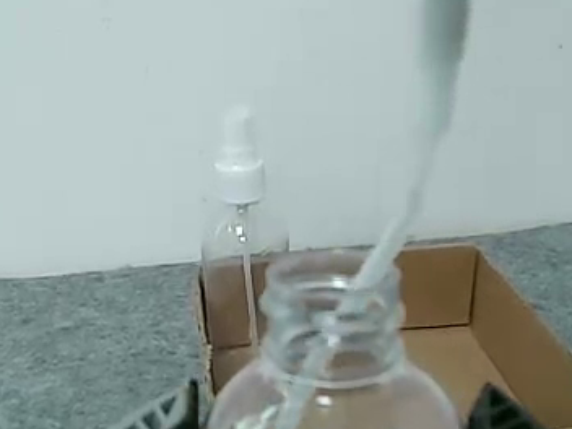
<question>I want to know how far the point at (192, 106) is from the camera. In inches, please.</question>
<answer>22.6</answer>
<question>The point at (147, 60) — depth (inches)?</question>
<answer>21.7</answer>
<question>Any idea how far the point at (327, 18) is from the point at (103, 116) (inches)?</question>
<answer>7.3</answer>
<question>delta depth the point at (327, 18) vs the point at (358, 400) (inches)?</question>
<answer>17.7</answer>
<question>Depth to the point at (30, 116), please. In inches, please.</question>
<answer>21.9</answer>
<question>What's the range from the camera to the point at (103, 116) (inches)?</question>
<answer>22.3</answer>
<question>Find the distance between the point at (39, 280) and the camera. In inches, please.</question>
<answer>22.2</answer>
